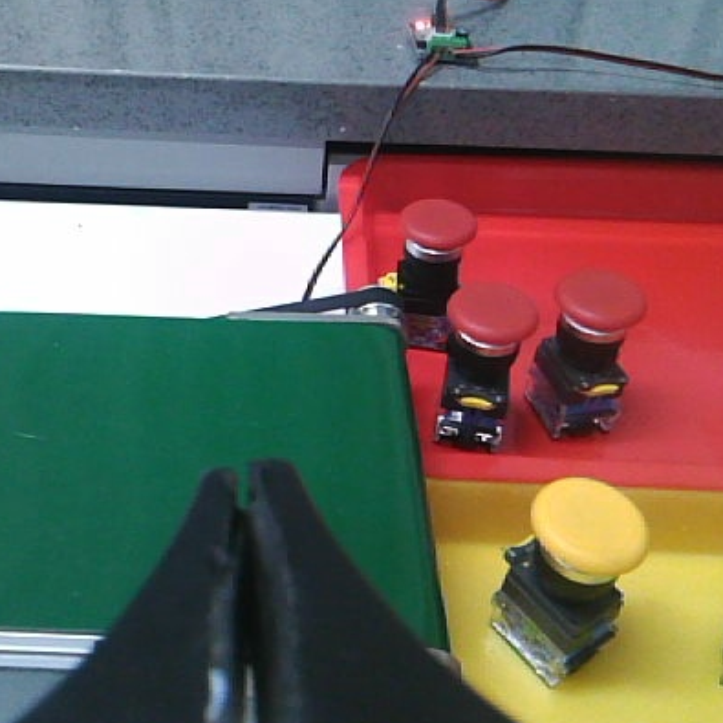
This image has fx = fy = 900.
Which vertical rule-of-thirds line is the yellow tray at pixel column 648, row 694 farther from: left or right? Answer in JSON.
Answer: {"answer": "left"}
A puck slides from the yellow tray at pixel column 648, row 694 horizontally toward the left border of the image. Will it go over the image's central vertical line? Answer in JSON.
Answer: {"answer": "yes"}
